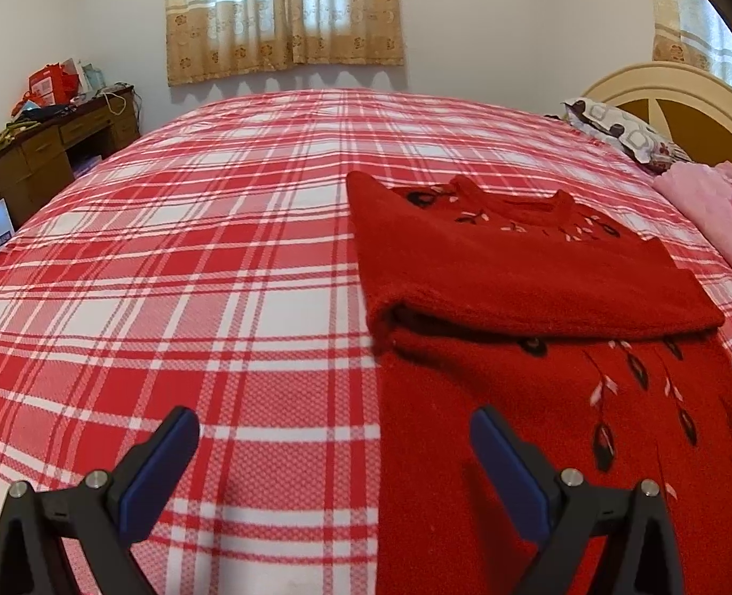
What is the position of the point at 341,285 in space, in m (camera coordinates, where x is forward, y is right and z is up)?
(0.215, -0.016, 0.008)

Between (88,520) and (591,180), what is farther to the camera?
(591,180)

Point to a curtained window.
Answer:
(283, 10)

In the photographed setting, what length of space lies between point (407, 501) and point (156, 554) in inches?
4.49

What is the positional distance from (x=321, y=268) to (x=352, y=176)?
9.4cm

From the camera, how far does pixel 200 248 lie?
0.811ft

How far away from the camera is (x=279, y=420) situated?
0.142 m

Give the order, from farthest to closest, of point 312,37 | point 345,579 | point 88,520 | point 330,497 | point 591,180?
1. point 312,37
2. point 591,180
3. point 330,497
4. point 345,579
5. point 88,520

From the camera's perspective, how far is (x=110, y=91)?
47.81 inches

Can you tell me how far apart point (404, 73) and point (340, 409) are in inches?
84.26

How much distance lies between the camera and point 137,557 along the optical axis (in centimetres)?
8.0

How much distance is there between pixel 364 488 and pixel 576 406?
0.119 metres

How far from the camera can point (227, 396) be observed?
0.149 metres

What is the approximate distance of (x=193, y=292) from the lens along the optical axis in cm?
20.6

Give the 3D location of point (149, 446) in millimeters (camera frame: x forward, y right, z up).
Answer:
(72, -62, -43)

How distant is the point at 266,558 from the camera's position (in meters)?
0.094

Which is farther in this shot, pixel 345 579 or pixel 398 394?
pixel 398 394

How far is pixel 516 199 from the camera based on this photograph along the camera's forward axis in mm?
337

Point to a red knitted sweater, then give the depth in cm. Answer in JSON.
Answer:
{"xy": [528, 282], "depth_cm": 19.6}

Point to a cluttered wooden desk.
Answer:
(54, 149)
